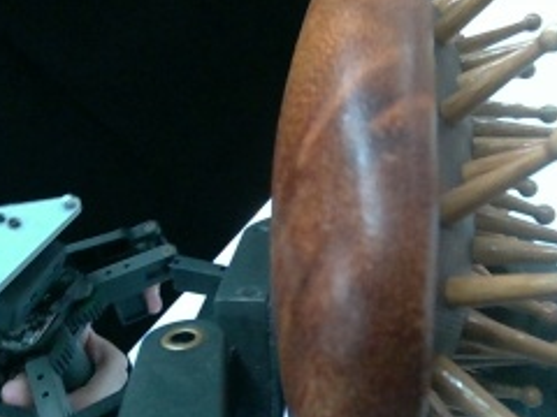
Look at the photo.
Camera-to-hairbrush @ x=349, y=244 range? [meters]
=> 0.054
Give the depth of the point at x=121, y=128 relative to the camera. [meters]
=> 1.182
how much behind the point at x=502, y=348 is the point at x=114, y=24
[meters]
=> 1.039
Compute the norm of the vector from the hairbrush @ x=349, y=244 to the point at x=149, y=408. [meters]
=> 0.031
Going by depth from the camera, is the point at x=256, y=191 the nearer one relative to the point at x=149, y=408?
=> No.
how far the point at x=114, y=24 from the point at x=121, y=128
[meters]
=> 0.219
What is the distance between the camera and the point at x=247, y=84? [meters]
=> 1.269
Camera distance of the point at x=177, y=140? [meters]
=> 1.244
